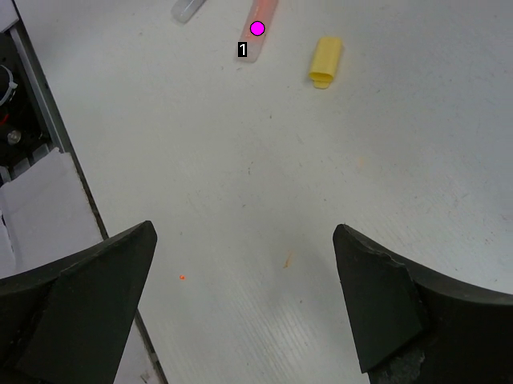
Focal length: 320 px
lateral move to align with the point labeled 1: Right: 0.6 cm.
